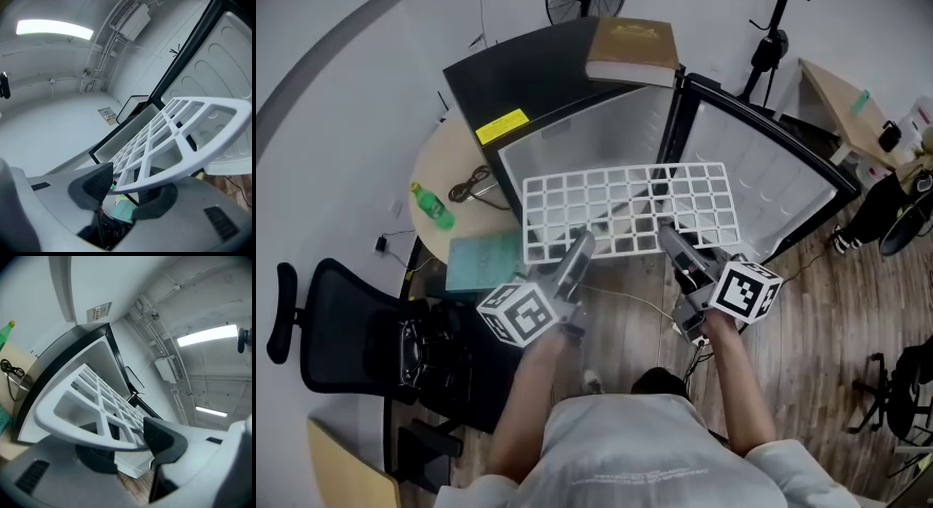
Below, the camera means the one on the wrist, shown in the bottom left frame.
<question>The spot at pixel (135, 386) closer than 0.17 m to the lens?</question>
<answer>no</answer>
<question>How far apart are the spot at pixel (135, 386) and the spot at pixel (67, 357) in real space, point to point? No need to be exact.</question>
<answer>about 31 cm</answer>
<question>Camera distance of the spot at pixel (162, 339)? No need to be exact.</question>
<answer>about 176 cm</answer>
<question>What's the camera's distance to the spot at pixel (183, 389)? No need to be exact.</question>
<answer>about 250 cm</answer>
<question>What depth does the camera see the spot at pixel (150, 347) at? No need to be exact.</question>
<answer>about 221 cm</answer>
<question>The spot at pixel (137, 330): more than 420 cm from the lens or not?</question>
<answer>no</answer>
